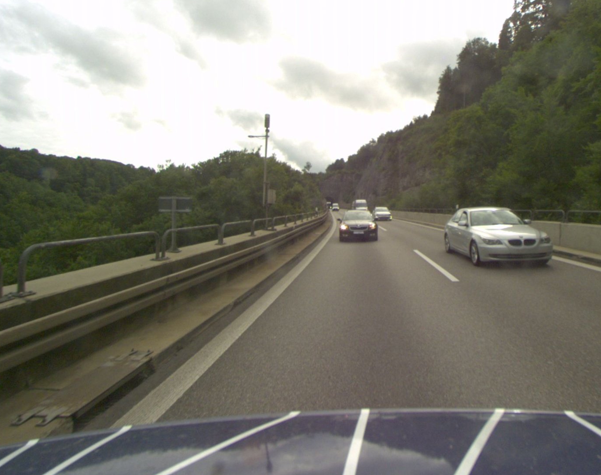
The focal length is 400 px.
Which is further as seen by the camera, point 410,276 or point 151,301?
point 410,276

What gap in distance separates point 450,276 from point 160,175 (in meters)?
73.1

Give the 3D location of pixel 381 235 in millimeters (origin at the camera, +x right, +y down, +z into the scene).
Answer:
(4521, -69, 21289)

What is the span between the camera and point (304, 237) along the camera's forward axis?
19.1 meters

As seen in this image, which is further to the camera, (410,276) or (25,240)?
(25,240)

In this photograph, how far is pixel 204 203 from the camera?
7004cm

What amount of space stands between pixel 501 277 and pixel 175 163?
8096 centimetres

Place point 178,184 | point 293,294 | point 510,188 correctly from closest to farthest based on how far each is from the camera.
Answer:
point 293,294
point 510,188
point 178,184

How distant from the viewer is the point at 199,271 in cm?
691

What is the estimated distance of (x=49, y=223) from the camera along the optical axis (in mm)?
66968

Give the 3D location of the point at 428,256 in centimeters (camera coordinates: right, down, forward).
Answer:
(419, 60, 1240)

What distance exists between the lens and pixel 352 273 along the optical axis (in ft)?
33.1

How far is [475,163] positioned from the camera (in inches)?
1486

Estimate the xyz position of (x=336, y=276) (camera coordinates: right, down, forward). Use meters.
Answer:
(0.94, 0.94, 9.85)

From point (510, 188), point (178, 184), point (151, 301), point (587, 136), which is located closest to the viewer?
point (151, 301)

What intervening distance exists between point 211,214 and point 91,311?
58.6 metres

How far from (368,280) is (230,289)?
9.75ft

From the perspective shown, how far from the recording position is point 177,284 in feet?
18.8

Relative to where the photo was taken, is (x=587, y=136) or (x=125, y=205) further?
(x=125, y=205)

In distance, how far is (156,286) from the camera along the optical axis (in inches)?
218

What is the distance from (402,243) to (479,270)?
7559 mm

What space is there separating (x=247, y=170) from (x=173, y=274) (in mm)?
76641

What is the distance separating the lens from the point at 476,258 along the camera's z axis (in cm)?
1136
